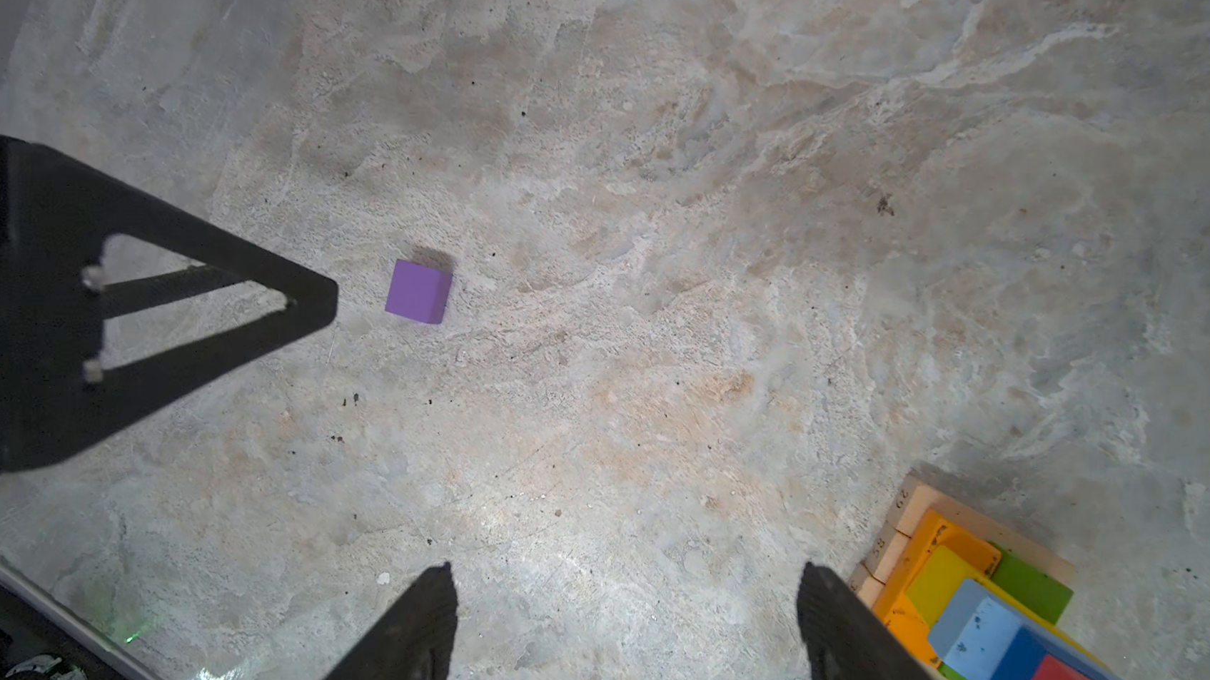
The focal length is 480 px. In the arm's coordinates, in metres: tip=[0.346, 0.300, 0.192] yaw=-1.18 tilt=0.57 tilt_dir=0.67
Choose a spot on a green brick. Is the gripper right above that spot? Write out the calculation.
Green brick: at (1022, 581)
Spot straight below the gripper: (675, 445)
Offset right in the image ≈ 0.153 m
Offset up in the image ≈ -0.048 m
Image right, in the arm's axes = (cos(yaw), sin(yaw)) = (cos(-1.18), sin(-1.18)) = (0.381, -0.925)
Image up, in the arm's axes = (-sin(yaw), cos(yaw)) = (0.925, 0.381)
Move = offset right · image right + offset up · image up = 0.153 · (0.381, -0.925) + (-0.048) · (0.925, 0.381) = (0.014, -0.160) m
New position = tip + move = (0.346, 0.300) + (0.014, -0.160) = (0.360, 0.140) m
Length of the move = √(0.014² + (-0.160)²) = 0.161 m
Lined up (within 0.02 m)? 0.161 ≥ 0.02, so no
